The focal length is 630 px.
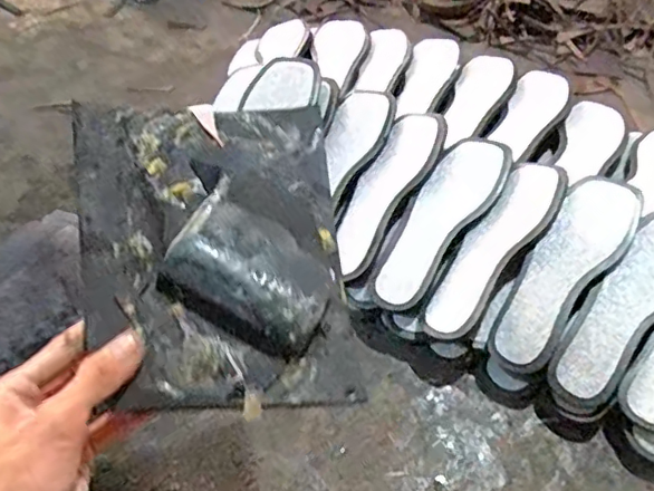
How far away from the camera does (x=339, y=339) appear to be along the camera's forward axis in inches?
16.52

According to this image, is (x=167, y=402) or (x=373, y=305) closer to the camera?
(x=167, y=402)

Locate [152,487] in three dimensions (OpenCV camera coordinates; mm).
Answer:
(-172, 238, 621)

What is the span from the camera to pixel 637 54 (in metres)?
0.994

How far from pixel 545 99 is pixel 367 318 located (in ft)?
1.285

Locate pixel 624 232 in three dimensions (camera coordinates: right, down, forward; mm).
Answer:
(315, -14, 666)

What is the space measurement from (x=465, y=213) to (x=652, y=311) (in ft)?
0.702

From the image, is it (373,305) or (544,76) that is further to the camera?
(544,76)

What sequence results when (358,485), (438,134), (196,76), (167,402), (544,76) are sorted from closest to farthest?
1. (167,402)
2. (358,485)
3. (438,134)
4. (544,76)
5. (196,76)

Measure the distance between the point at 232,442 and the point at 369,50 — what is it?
571 mm

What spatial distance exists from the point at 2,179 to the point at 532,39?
2.759 ft

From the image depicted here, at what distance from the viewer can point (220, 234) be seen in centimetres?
40.3

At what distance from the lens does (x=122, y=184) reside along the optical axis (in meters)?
0.409

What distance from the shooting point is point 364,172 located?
75.0 cm

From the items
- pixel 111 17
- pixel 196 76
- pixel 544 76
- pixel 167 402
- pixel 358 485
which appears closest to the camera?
pixel 167 402

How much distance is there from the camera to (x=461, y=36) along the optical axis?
1.055 metres

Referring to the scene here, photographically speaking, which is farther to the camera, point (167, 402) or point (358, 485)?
point (358, 485)

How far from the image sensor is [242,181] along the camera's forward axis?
0.430m

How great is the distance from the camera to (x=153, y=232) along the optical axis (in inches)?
15.98

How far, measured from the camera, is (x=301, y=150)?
1.497 feet

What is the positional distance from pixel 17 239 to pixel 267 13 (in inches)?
22.15

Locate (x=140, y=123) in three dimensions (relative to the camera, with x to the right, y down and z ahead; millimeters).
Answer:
(-126, -83, 426)

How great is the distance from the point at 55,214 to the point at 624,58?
2.837 ft
